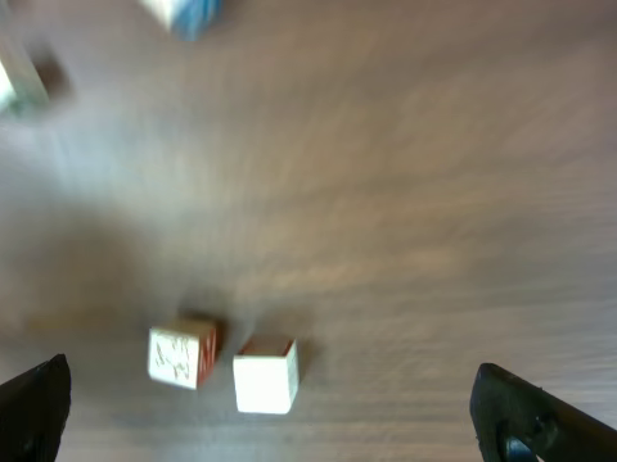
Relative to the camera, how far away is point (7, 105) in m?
0.24

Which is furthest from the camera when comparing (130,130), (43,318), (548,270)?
(43,318)

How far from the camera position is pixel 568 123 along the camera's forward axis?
220mm

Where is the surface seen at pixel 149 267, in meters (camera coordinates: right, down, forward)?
(-0.104, 0.024, 0.263)

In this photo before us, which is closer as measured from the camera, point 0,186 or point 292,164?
point 292,164

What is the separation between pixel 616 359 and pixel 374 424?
131 mm

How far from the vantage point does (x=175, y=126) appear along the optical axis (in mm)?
251

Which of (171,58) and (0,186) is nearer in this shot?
(171,58)

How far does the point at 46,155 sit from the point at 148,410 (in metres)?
0.19

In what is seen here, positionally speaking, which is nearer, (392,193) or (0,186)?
(392,193)

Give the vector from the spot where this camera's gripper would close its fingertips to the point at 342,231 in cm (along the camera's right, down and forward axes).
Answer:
(2.8, -3.4, 14.8)

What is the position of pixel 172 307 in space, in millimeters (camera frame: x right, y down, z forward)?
(-88, 50, 264)

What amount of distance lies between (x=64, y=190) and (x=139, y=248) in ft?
0.22

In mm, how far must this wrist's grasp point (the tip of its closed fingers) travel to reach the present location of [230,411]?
195

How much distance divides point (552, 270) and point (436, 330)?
0.07 meters

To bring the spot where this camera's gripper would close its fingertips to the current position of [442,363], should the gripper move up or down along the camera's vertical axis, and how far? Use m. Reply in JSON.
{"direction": "down", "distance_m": 0.040}

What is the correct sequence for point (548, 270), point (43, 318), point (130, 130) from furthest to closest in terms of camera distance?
point (43, 318), point (130, 130), point (548, 270)

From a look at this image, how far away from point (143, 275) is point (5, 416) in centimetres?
20.4

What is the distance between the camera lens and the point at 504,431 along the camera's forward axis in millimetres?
86

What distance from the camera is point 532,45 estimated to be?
0.717 ft

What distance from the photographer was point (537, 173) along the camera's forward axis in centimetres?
22.4

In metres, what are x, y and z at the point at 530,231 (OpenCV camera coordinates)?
(0.115, 0.000, 0.228)

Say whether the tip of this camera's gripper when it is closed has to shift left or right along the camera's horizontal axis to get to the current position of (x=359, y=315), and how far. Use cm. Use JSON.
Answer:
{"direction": "right", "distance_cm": 3.8}

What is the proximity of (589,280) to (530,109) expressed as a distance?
9.3 centimetres

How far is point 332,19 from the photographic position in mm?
231

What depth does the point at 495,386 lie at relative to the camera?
0.292 ft

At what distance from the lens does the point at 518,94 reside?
0.22m
